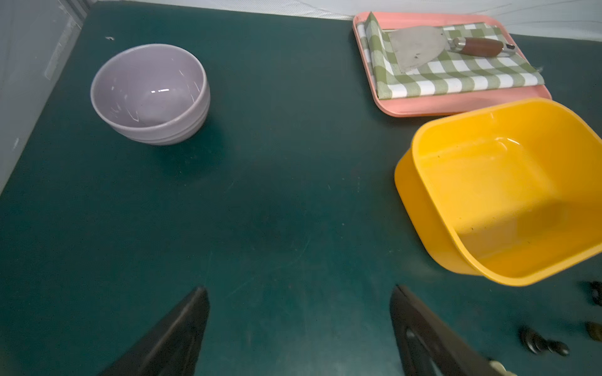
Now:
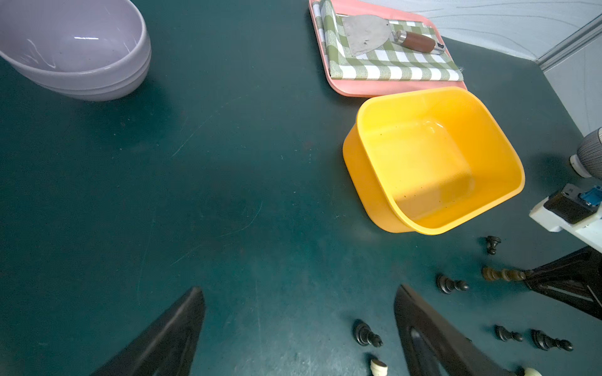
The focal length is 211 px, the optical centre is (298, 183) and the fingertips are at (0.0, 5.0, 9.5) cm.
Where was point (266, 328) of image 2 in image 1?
[316, 370]
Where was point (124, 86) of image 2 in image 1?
[190, 130]
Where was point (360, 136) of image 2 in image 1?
[415, 163]
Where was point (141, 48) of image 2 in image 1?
[203, 96]
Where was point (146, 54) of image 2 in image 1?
[207, 100]
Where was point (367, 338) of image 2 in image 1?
out of view
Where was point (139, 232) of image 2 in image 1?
[200, 263]
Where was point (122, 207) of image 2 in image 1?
[186, 240]
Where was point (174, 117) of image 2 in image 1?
[229, 153]
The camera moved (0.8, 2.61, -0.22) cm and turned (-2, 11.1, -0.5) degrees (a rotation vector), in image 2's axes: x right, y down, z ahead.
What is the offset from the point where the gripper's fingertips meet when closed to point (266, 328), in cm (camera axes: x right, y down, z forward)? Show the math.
Match in image 1: (316, 370)
Lens distortion: small, but non-square pixels can throw off triangulation
Depth ≈ 20.1 cm
Right of the camera ≈ -3.0 cm
Down from the camera ≈ 13.0 cm
Offset = (right, down, depth) − fingertips = (-3.0, 13.0, 20.1) − (0.0, 5.0, 9.5) = (-3.0, 8.0, 10.6) cm
Between the fingers? no
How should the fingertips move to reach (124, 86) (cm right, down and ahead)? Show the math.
Match in image 1: (190, 130)
Lens distortion: small, but non-square pixels can throw off triangulation
Depth ≈ 20.9 cm
Right of the camera ≈ -17.2 cm
Down from the camera ≈ -9.0 cm
Offset = (right, down, depth) − fingertips = (-17.2, -9.0, 20.9) − (0.0, 5.0, 9.5) = (-17.2, -14.0, 11.4) cm
Between the fingers? no
